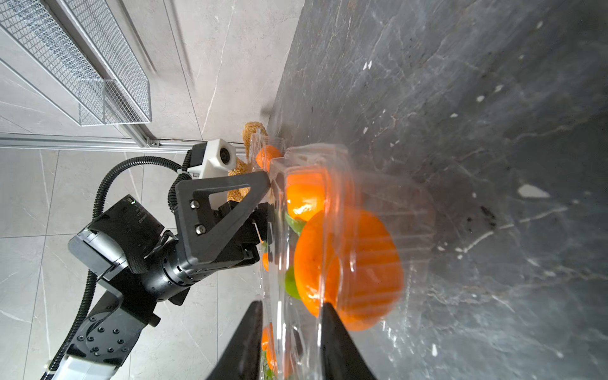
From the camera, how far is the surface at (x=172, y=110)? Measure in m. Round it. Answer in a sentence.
The surface at (x=172, y=110) appears at a camera distance of 0.62 m.

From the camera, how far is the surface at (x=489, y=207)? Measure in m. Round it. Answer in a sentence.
The surface at (x=489, y=207) appears at a camera distance of 0.10 m.

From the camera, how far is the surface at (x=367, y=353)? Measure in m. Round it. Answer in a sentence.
The surface at (x=367, y=353) appears at a camera distance of 0.20 m.

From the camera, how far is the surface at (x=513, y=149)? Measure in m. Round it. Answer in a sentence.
The surface at (x=513, y=149) appears at a camera distance of 0.09 m.

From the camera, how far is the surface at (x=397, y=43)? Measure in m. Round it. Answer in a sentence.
The surface at (x=397, y=43) appears at a camera distance of 0.15 m.

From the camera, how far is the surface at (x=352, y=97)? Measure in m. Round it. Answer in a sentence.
The surface at (x=352, y=97) appears at a camera distance of 0.21 m.

